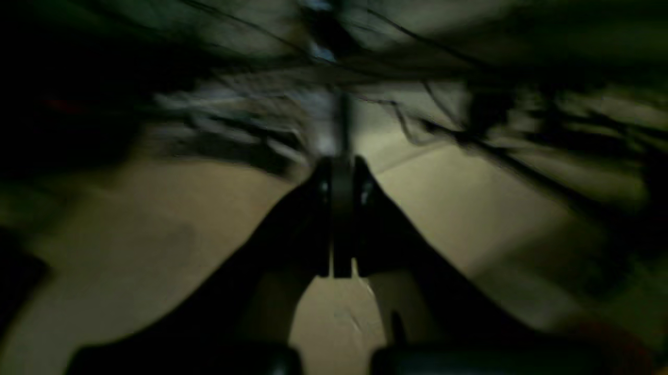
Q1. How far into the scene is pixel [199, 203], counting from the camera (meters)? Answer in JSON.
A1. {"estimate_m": 0.231}

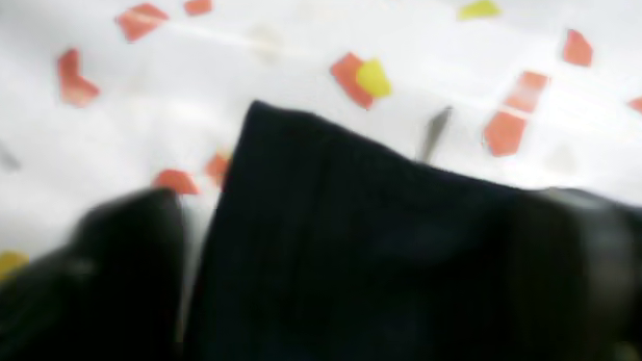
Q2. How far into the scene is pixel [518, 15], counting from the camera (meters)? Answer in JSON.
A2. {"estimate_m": 0.124}

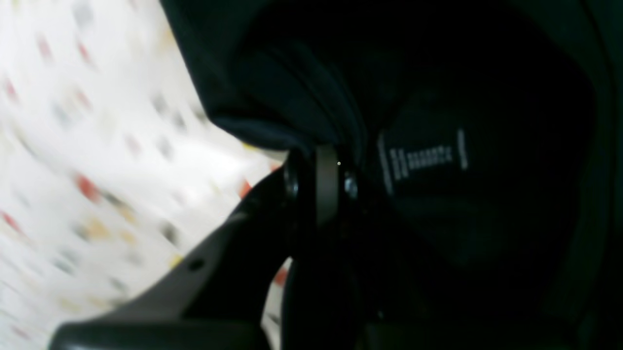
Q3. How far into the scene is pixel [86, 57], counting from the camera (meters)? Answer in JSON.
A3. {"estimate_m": 0.112}

